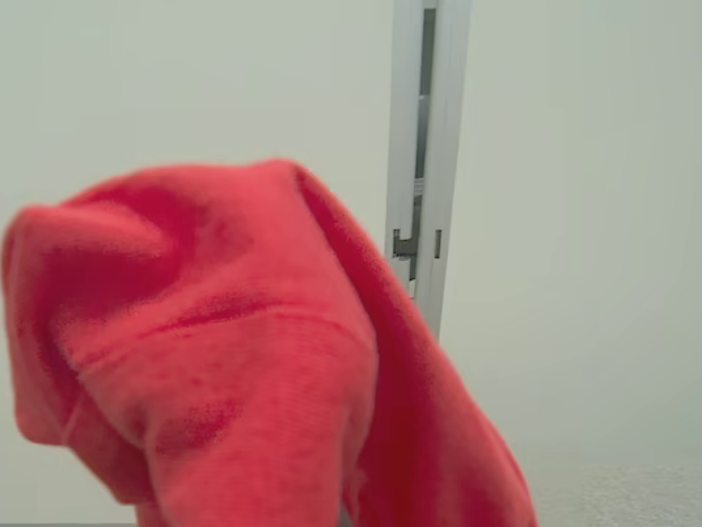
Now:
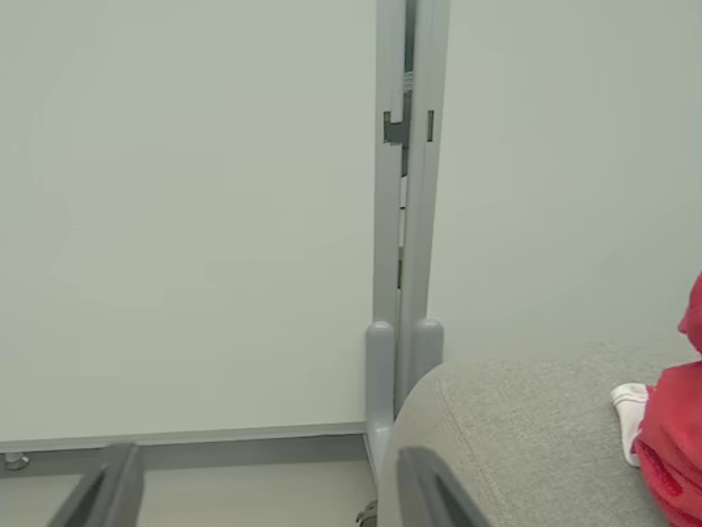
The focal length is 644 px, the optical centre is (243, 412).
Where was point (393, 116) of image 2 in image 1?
[402, 232]
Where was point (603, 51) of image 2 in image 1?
[604, 181]
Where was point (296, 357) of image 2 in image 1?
hidden
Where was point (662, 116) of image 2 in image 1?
[661, 242]
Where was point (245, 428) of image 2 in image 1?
hidden
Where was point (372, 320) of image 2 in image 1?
hidden
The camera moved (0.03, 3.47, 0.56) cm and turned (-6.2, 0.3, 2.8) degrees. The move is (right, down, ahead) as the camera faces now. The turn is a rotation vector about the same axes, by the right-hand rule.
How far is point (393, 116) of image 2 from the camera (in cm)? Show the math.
In image 1: (402, 232)
Lens distortion: small
With the camera's turn undone = (402, 232) rotated by (6.2, -0.3, -2.8) degrees = (393, 147)
Shift in y = 147 - 116 = 31 px
Pixels from centre = 147 - 412 = -265 px
Depth = (focal length * move down - pixels from centre * move ahead) / shift = (644 * 3.47 - (-265) * 0.56) / 31 = (2234.68 - (-148.4)) / 31 = 2383.08 / 31 = 76.9 cm
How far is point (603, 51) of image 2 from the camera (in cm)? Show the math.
In image 1: (604, 181)
Lens distortion: too large to triangulate
Estimated depth: about 70.7 cm
